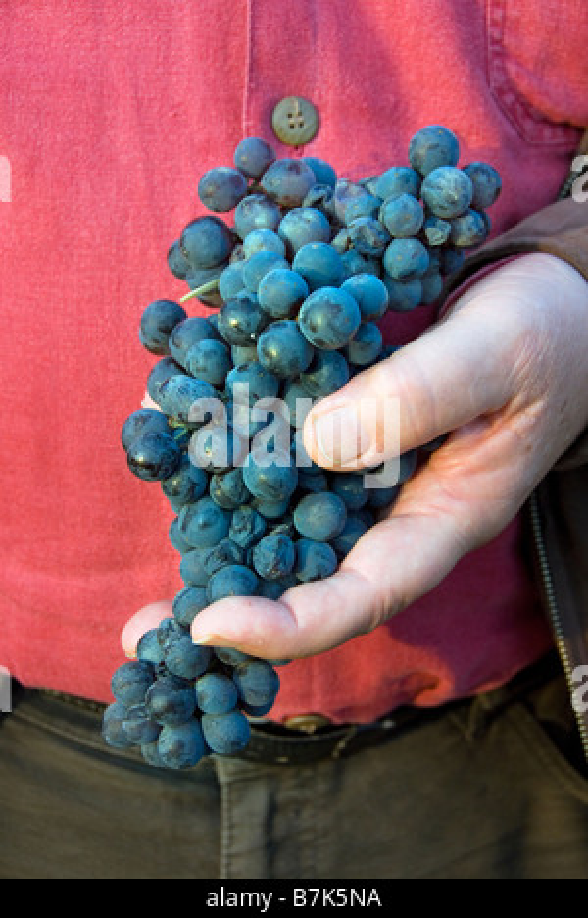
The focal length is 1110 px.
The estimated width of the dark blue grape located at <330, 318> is 0.016 m.
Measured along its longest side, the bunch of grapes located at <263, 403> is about 0.202 m.
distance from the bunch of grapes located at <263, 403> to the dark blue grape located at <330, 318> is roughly 0.036 m
